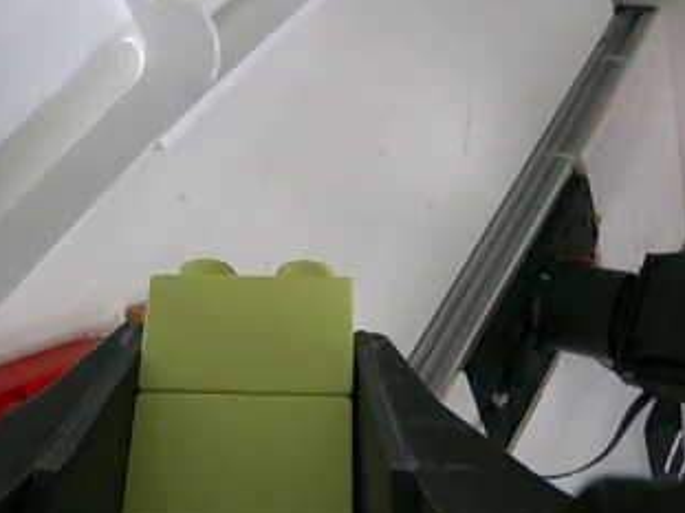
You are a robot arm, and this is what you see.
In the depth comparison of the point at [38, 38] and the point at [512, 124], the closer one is the point at [38, 38].
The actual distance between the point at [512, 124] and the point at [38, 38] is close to 36 cm.
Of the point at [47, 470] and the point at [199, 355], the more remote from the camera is the point at [199, 355].
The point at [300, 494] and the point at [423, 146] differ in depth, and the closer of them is the point at [300, 494].
